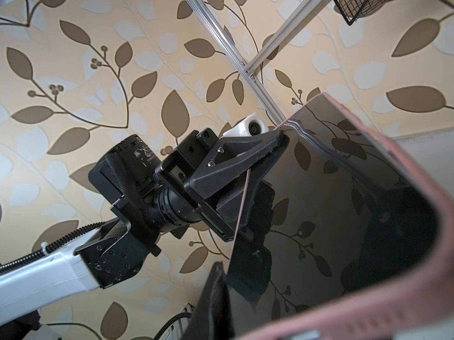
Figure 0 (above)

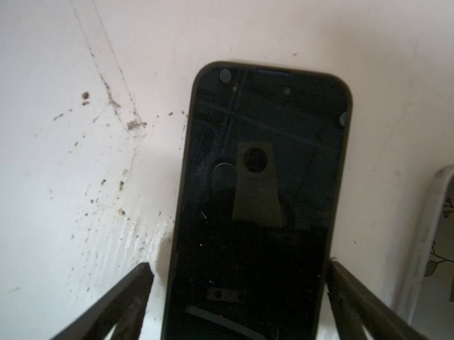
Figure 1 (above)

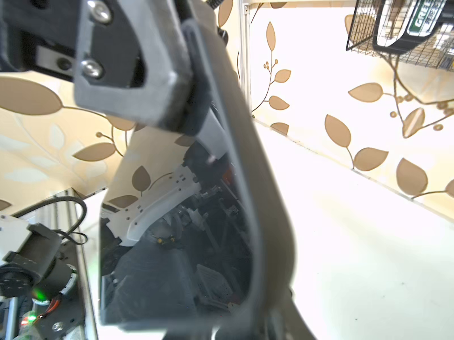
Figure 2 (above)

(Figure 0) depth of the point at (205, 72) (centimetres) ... 73
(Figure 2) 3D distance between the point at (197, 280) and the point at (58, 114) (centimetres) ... 62
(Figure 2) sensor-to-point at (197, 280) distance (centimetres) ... 16
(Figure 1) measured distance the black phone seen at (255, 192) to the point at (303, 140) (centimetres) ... 3
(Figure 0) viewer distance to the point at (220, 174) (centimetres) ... 16
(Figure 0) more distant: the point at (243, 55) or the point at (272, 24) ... point at (243, 55)
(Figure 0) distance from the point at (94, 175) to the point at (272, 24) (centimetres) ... 62
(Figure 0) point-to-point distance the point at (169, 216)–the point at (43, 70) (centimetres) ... 63
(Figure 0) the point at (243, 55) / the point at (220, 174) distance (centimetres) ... 72
